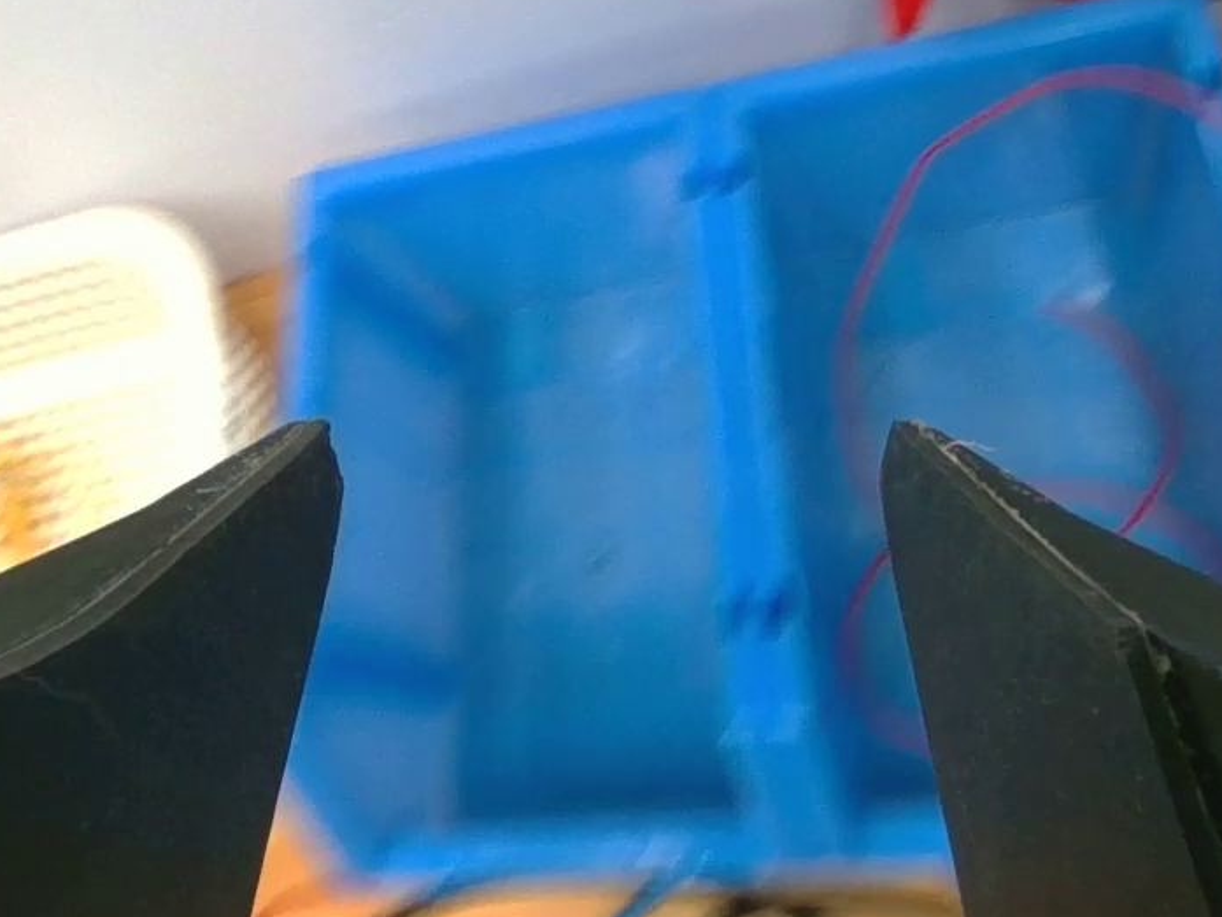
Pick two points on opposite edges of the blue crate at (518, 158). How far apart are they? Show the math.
True size ≈ 24.4 cm
Edge pixels: (702, 88), (876, 877)
Apparent size = √((876 - 702)² + (877 - 88)²) = 808 px
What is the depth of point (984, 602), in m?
0.107
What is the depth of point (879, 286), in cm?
44.6
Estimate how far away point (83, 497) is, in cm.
51.7
